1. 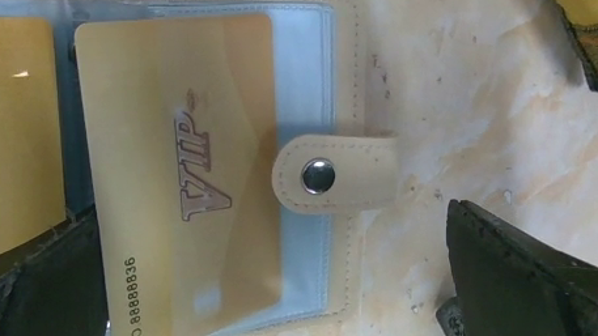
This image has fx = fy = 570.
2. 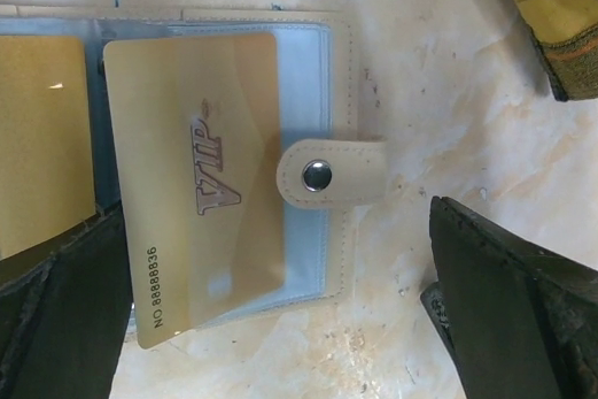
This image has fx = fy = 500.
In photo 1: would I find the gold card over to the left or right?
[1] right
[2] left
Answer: 2
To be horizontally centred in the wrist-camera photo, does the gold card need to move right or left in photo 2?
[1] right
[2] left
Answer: 1
